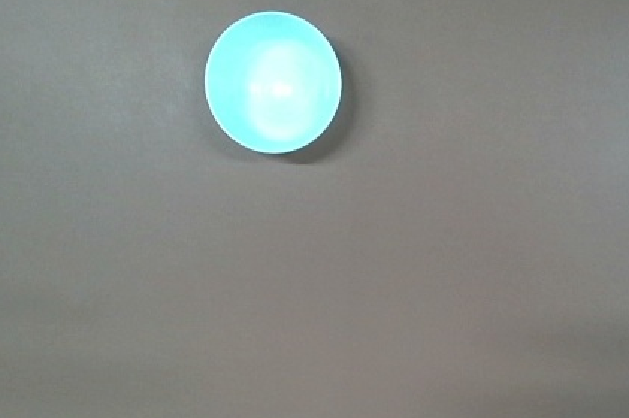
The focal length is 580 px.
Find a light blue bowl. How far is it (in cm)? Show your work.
Location: (272, 81)
Edge pixels: (222, 32), (324, 134)
Apparent size = sqrt((324 - 222)^2 + (134 - 32)^2) = 144 px
True size ≈ 12.5 cm
Depth = focal length * true size / apparent size = 580 * 12.5 / 144 = 50.3 cm
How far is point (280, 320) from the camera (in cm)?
57.7
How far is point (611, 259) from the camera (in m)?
0.560
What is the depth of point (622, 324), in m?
0.570
